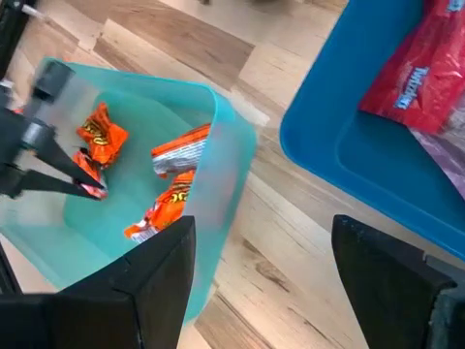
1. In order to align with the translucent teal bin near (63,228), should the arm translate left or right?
I'd say left.
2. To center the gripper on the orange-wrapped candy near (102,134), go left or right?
I'd say left.
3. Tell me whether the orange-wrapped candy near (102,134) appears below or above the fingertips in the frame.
In the frame, the orange-wrapped candy near (102,134) is above the fingertips.
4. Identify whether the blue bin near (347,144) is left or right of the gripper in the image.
My answer: right.
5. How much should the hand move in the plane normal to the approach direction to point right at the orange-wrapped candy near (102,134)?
Move 15.6 cm to the left and 2.1 cm down.
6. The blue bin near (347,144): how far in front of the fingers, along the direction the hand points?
10.7 cm.
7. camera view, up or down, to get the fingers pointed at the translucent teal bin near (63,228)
Move the hand down.
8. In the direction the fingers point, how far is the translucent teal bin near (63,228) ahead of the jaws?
Approx. 22.0 cm.
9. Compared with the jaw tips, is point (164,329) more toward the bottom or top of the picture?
Point (164,329) is nearer the bottom of the picture than the jaw tips.
